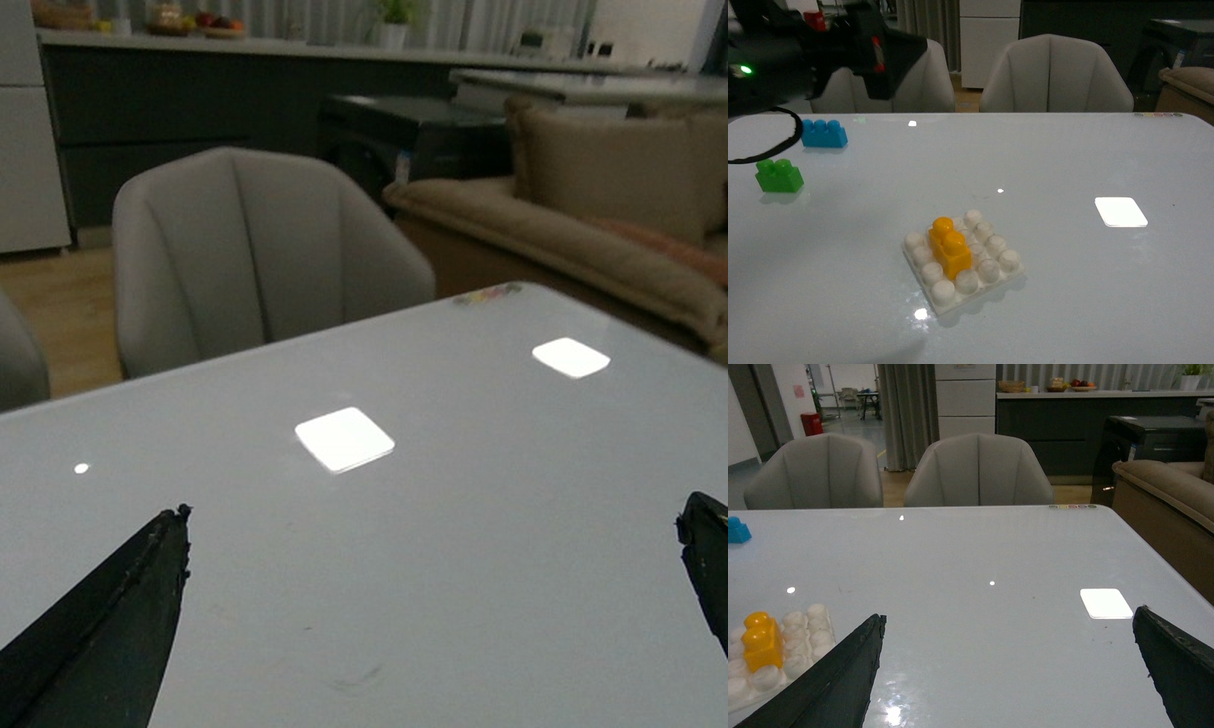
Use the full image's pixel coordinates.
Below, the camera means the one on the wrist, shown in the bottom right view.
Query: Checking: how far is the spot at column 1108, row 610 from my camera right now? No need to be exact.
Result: 50 cm
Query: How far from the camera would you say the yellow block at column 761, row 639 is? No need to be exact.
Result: 36 cm
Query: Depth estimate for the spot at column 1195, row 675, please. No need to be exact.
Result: 7 cm
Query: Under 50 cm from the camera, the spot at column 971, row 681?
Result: yes
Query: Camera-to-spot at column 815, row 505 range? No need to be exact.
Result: 98 cm
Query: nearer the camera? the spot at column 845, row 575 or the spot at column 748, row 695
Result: the spot at column 748, row 695
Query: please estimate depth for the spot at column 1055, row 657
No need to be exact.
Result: 41 cm
